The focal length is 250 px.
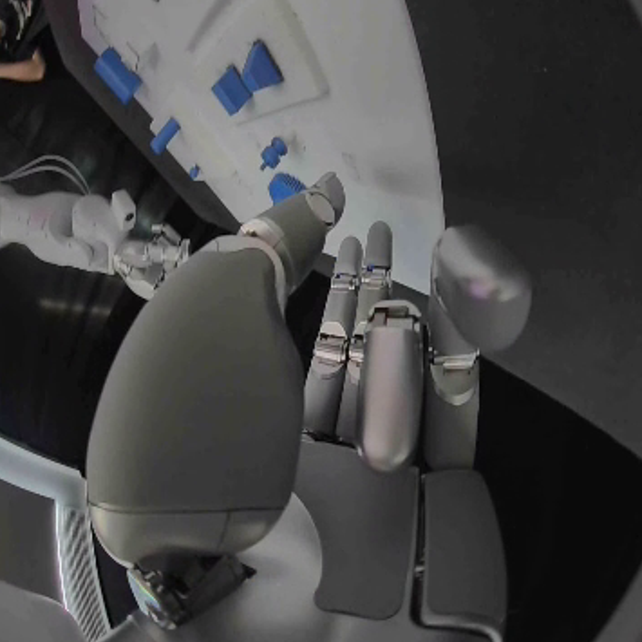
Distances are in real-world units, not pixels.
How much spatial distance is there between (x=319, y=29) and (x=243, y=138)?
141mm

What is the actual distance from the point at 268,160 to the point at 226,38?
2.85 inches

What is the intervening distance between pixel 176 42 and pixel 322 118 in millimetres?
142

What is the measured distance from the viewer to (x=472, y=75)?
7.0cm

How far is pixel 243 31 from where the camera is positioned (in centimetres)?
9.4

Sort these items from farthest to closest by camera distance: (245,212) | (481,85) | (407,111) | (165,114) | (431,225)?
(245,212) > (165,114) > (431,225) > (407,111) > (481,85)

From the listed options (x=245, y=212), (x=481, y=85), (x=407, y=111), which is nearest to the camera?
(x=481, y=85)

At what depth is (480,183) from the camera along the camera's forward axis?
0.372 feet

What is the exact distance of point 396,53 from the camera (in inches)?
3.18

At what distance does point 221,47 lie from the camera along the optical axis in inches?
4.29

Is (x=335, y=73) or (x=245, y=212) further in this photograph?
(x=245, y=212)

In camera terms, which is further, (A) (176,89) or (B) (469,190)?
(A) (176,89)

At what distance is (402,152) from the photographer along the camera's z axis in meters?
0.124

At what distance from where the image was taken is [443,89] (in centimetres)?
8.5

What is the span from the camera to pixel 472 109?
8.5 cm

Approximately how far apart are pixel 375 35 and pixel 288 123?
3.63 inches

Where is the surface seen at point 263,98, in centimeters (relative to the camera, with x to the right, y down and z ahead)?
(-3.5, -11.8, 13.4)

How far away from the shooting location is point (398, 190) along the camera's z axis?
0.490 feet

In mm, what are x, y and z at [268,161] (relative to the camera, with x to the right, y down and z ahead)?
(-36, -90, 157)

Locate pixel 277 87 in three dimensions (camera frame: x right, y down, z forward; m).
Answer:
(-0.023, -0.113, 0.121)

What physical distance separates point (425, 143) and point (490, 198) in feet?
0.145

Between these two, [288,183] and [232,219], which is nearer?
[288,183]
